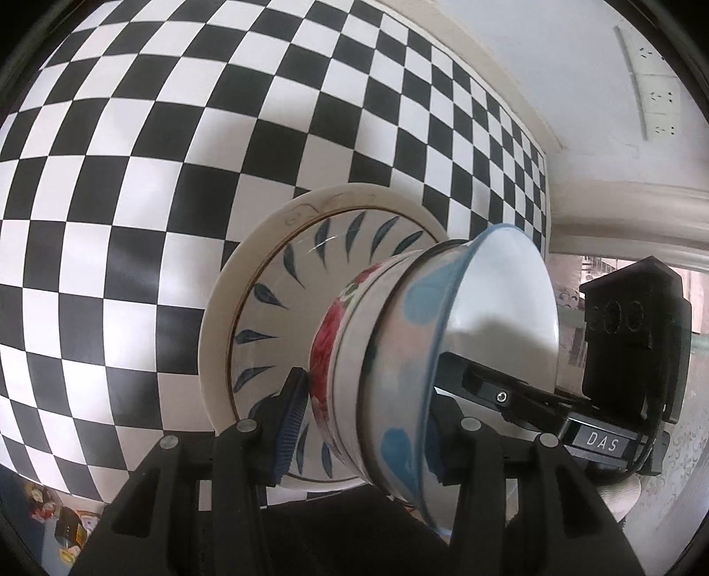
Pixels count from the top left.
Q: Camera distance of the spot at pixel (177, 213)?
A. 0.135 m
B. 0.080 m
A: A
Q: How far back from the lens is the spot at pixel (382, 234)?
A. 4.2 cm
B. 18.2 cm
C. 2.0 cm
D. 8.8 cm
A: B
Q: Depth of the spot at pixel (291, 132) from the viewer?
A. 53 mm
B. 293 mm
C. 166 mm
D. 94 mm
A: C
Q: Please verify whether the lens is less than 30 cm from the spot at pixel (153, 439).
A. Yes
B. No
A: A
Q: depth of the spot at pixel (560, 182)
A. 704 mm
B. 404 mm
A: B
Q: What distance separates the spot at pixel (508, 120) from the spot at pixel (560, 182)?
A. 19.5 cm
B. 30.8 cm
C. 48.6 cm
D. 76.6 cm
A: A
